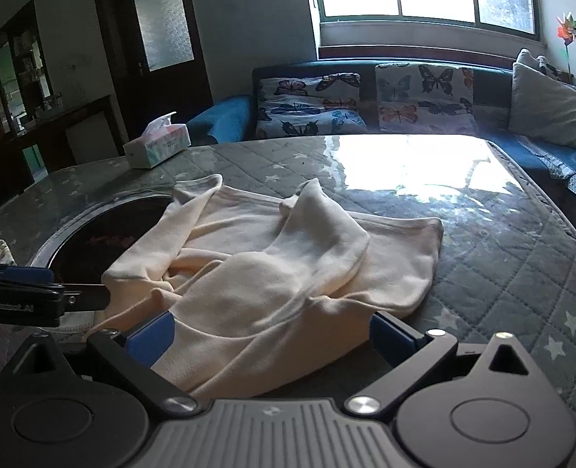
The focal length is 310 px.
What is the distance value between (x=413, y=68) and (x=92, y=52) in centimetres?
246.4

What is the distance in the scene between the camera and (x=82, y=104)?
85.20 inches

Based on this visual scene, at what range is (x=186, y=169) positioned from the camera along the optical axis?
0.545 meters

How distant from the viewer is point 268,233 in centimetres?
33.6

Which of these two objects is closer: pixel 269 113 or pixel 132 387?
pixel 132 387

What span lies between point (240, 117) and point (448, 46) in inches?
73.62

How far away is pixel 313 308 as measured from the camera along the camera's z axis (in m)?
0.194

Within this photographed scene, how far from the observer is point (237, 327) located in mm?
214

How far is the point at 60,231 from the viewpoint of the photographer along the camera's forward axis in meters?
0.428

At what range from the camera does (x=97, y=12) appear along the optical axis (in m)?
1.710

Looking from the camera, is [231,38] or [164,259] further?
[231,38]

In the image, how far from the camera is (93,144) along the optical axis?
2397mm

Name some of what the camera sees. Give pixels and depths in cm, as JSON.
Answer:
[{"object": "tissue box", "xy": [157, 146], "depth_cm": 57.7}]

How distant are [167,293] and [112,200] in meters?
0.374

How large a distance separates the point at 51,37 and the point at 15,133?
1.836 meters

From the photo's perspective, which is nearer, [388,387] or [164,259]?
[388,387]

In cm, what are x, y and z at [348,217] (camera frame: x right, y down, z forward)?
(6.1, -1.7, 31.3)

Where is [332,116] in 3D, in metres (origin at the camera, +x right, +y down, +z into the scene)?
(0.245, -0.631, 1.600)
